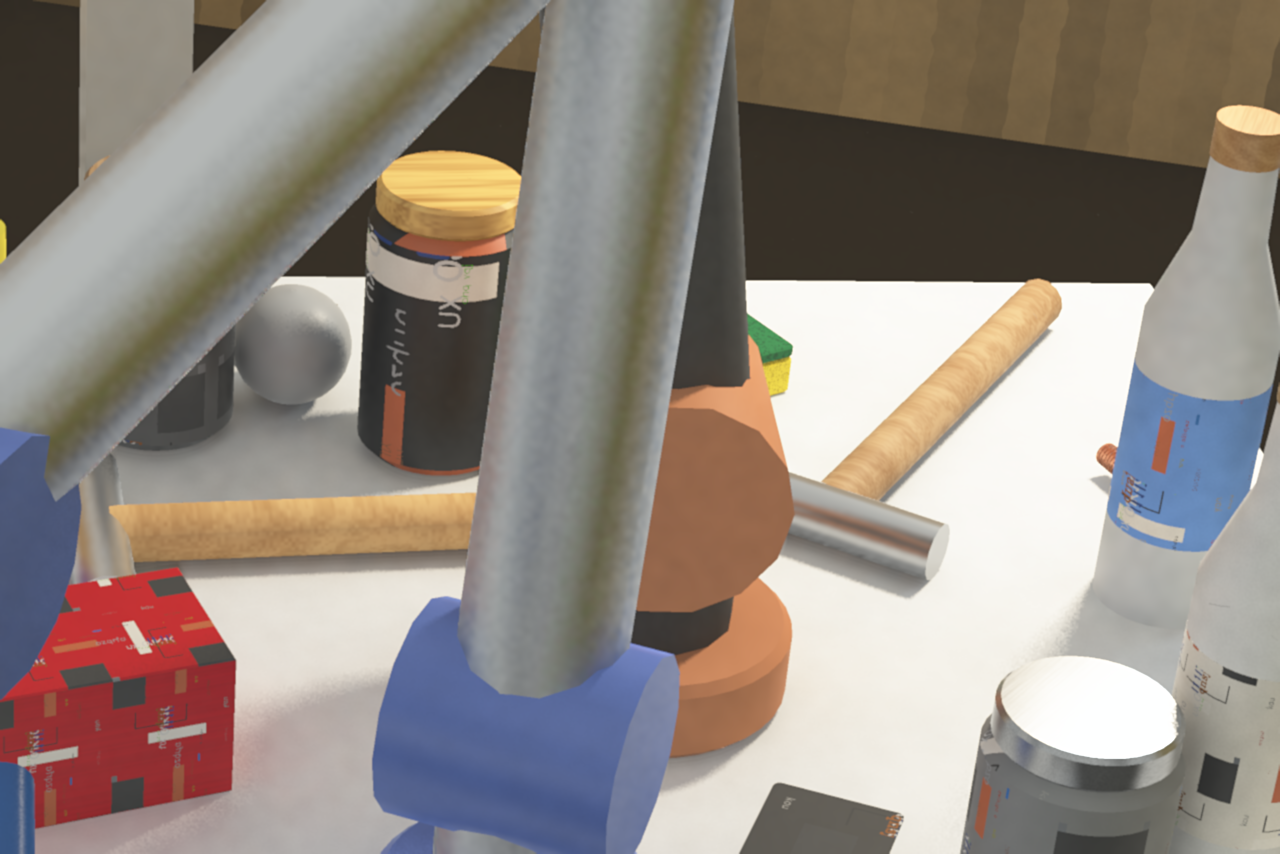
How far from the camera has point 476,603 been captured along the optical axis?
1077mm

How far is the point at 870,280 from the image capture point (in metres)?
3.377

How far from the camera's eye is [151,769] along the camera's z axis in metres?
1.209

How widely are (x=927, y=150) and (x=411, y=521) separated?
2380mm

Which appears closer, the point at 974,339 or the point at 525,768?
the point at 525,768

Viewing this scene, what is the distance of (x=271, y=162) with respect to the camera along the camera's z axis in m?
0.919

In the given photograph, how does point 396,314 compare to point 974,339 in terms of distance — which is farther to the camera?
point 974,339

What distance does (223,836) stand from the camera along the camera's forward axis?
120.6 cm

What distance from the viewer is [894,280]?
3382 millimetres

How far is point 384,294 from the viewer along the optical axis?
1.421 meters

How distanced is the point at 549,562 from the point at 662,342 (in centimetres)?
8.3

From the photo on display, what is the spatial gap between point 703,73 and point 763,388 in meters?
0.274

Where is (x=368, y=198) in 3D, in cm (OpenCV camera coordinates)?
(-29.4, -24.8, 344.2)

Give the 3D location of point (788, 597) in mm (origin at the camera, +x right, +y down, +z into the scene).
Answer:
(65, 75, 1395)

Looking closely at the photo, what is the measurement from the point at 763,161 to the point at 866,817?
2415 mm

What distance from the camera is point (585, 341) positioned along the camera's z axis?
1035 millimetres

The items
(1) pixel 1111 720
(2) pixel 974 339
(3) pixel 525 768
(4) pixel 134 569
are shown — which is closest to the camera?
(3) pixel 525 768
